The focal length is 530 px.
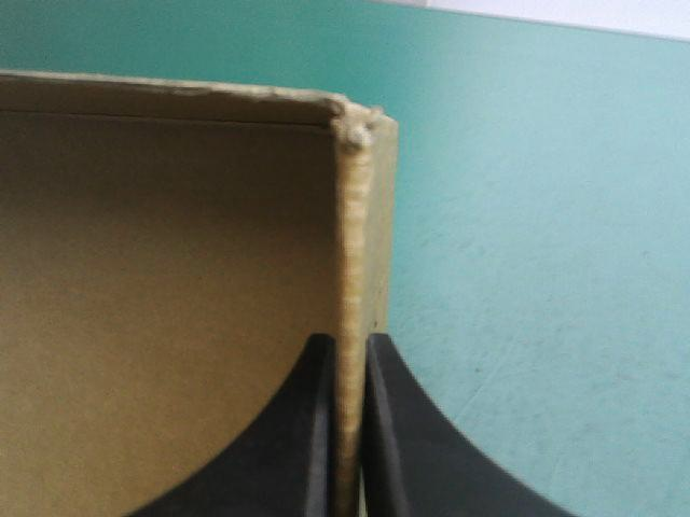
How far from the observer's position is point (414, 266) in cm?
29.3

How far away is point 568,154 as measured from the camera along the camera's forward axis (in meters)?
0.33

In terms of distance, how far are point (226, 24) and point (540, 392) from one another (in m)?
0.37

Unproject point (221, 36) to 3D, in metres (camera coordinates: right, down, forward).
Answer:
(-0.099, -0.161, 0.435)

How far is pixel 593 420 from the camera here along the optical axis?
0.784 feet

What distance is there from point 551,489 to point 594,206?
16.0cm

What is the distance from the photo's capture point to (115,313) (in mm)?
147

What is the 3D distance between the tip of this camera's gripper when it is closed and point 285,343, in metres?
0.03

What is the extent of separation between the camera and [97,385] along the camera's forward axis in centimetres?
14.7

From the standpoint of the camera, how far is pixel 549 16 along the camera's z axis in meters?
0.42

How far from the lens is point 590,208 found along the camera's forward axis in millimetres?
308

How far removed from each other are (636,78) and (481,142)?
0.416 ft

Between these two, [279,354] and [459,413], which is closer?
[279,354]

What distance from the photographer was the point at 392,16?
43.7cm

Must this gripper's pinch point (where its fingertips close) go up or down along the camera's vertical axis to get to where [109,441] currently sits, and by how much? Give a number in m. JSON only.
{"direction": "down", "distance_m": 0.025}

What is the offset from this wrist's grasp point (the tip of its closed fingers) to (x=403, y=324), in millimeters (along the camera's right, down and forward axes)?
(30, 15, 151)

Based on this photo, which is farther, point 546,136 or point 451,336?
point 546,136

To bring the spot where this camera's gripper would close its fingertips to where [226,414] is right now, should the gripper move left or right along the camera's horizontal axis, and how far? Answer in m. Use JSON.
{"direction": "left", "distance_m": 0.033}

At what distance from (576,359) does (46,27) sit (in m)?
0.48

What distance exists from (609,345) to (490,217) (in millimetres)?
92

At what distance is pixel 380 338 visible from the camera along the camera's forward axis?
0.380 feet

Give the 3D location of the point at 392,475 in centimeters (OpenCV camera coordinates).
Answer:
(0.6, 3.1, 6.9)

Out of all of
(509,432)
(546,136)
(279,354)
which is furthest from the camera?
(546,136)

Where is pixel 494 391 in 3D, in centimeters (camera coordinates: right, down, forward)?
(7.0, 7.4, 25.0)

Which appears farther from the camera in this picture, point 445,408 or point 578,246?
point 578,246

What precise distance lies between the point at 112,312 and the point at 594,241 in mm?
250

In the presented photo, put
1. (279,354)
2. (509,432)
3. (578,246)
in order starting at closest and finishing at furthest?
(279,354) < (509,432) < (578,246)
